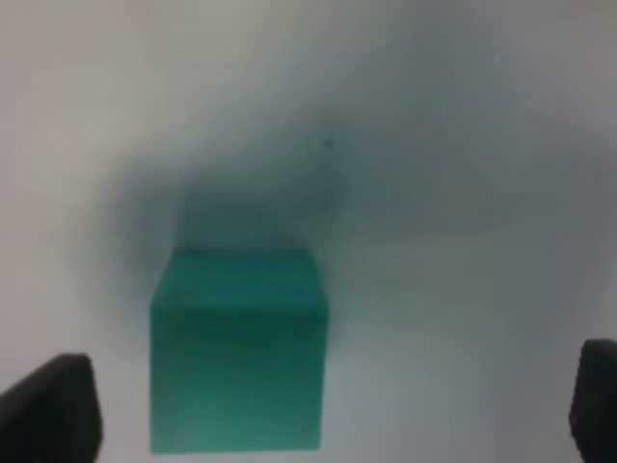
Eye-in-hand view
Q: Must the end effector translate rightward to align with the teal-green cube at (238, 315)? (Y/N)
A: N
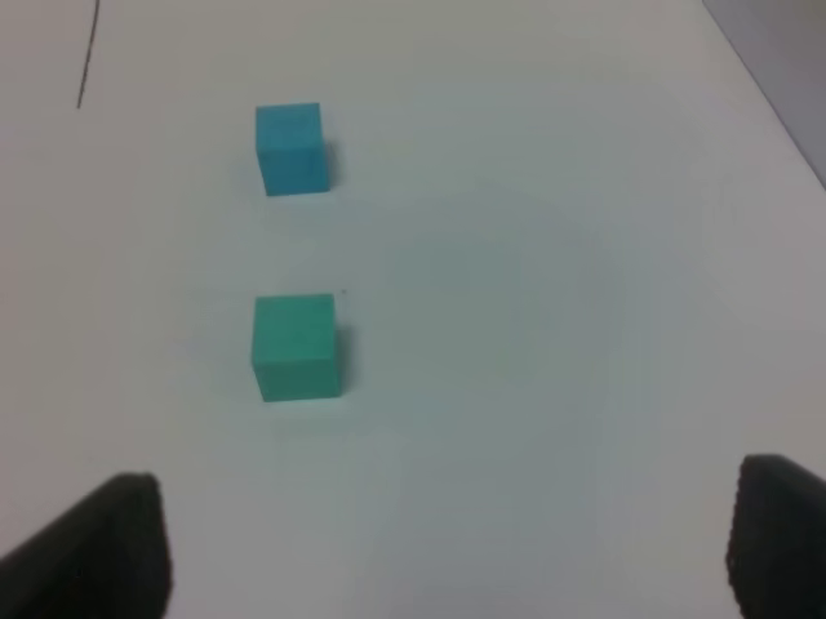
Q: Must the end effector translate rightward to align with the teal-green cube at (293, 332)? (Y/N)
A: N
